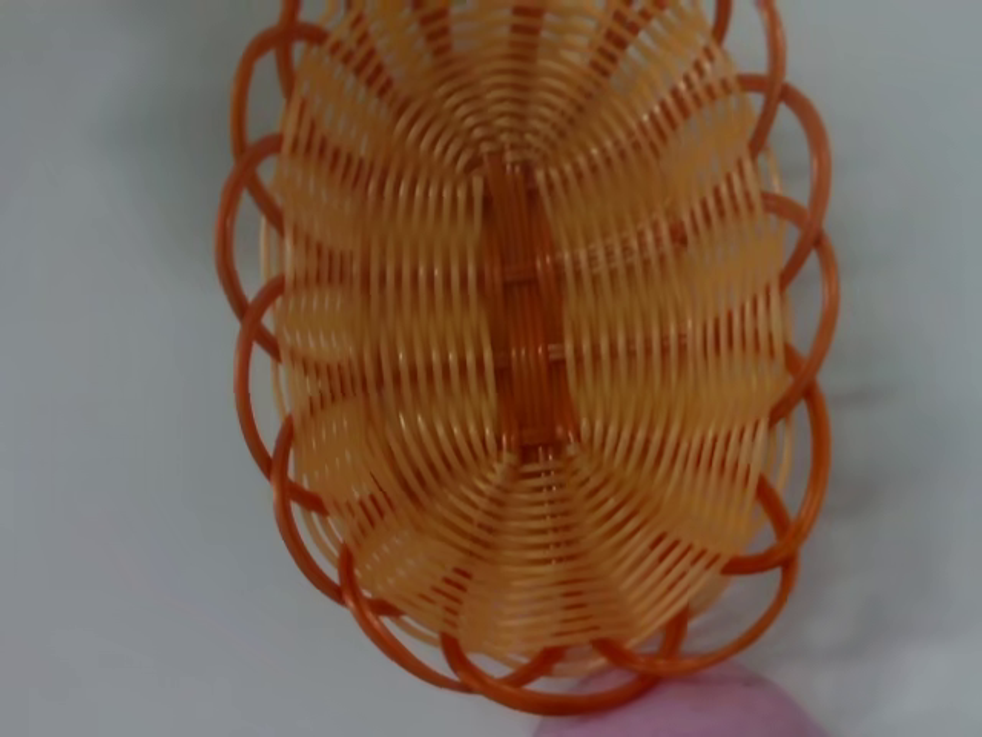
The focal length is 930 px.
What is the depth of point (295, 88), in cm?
20.7
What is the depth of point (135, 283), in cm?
23.3
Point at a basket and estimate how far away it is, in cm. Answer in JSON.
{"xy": [519, 313], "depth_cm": 22.2}
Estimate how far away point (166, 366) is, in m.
0.228
